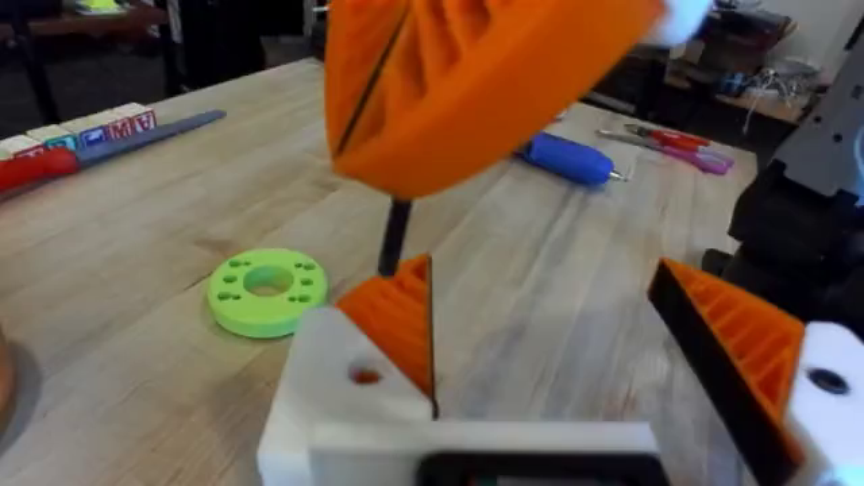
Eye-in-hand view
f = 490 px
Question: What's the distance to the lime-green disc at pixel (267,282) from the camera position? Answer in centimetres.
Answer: Approximately 40.4 centimetres

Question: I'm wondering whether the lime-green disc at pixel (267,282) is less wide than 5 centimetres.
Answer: No

